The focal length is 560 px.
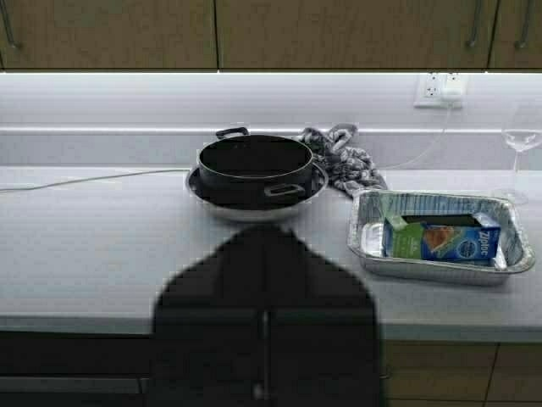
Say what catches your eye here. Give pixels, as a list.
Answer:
- clear wine glass (521, 148)

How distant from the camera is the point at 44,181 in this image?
126.1cm

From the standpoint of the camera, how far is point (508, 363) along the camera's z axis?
85.6cm

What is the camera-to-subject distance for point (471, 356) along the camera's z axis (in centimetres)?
85.3

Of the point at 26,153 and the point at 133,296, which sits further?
the point at 26,153

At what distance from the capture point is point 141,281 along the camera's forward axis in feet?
3.00

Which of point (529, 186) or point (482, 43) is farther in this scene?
point (529, 186)

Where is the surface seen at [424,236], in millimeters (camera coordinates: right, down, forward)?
(248, 28, 923)

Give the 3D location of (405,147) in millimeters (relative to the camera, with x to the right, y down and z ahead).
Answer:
(298, -163, 1270)

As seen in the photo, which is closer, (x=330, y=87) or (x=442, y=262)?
(x=442, y=262)

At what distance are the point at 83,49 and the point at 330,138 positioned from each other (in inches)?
21.39

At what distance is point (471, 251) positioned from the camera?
933mm

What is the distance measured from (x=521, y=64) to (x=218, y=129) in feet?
2.14

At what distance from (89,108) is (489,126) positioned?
0.90 metres

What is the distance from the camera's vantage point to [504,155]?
1.28m

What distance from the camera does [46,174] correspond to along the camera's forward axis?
51.12 inches

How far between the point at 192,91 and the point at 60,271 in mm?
506

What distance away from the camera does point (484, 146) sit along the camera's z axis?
4.144 feet
